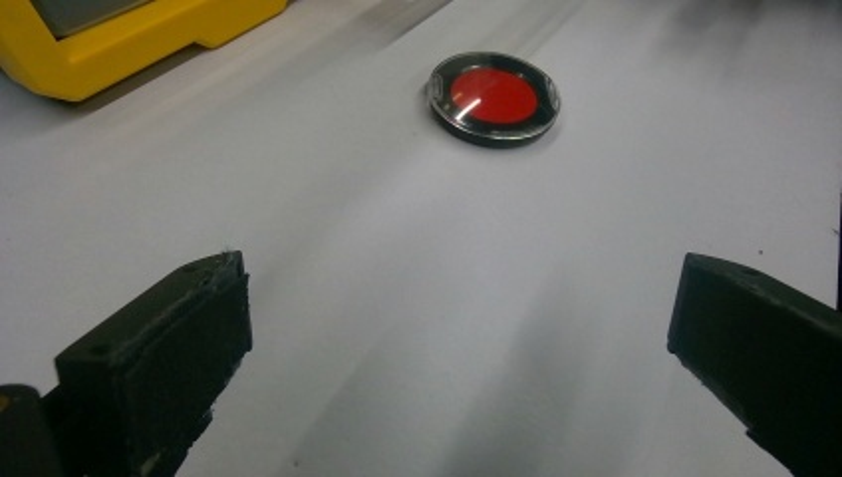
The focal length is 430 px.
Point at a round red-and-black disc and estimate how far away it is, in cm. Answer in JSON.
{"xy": [493, 96], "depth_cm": 20.2}
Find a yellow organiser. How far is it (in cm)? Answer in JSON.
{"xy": [68, 66], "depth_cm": 16.7}
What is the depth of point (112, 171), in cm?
16.9
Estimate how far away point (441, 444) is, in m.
0.121
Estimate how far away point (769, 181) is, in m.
0.192
